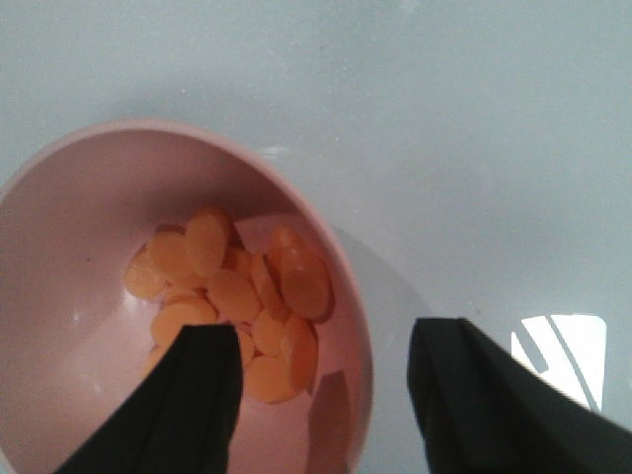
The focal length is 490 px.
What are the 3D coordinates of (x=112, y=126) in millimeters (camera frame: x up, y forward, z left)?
(29, 143, 59)

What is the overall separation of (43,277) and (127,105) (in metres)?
0.08

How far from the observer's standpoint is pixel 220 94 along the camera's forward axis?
0.644 ft

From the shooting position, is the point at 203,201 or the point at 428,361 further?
the point at 203,201

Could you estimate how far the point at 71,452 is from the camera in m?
0.18

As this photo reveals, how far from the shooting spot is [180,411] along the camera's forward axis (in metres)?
0.08

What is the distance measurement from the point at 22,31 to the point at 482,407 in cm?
23.9

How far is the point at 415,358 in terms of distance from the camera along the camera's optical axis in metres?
0.11

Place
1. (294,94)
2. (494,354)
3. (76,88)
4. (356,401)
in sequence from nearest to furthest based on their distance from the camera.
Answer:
(494,354)
(356,401)
(294,94)
(76,88)

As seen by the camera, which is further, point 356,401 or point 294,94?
point 294,94

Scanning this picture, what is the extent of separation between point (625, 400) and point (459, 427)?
12.3cm

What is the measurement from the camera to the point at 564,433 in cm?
6.8

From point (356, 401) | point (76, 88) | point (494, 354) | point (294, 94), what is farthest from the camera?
point (76, 88)

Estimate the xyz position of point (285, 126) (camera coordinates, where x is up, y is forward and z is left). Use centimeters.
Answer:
(3.8, 18.9, 1.1)

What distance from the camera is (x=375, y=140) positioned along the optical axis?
181 mm

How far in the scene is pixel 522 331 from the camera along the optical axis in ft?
0.56

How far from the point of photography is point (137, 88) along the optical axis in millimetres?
205

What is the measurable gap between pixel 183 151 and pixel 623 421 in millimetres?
171

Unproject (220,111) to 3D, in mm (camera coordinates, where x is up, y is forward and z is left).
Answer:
(46, 197, 37)

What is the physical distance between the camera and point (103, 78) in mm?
209

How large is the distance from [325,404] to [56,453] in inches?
3.83

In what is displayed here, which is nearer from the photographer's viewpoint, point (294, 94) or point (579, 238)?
point (579, 238)

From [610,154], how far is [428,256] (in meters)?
0.07
